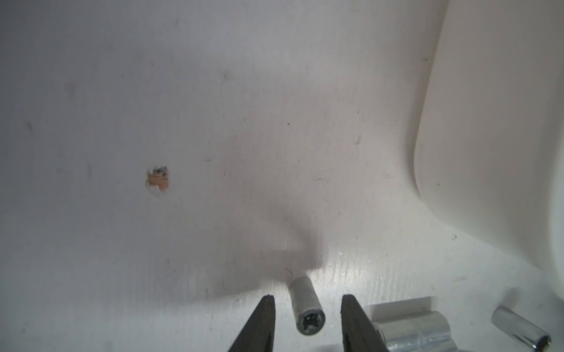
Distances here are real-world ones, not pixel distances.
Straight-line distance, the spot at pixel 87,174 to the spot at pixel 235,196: 6.1 cm.
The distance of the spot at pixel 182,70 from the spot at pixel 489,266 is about 22.5 cm.
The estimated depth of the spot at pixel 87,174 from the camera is 8.3 cm.
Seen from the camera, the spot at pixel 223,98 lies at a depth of 8.9 cm.
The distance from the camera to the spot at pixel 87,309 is 9.2 cm.
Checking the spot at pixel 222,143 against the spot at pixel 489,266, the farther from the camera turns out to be the spot at pixel 489,266.
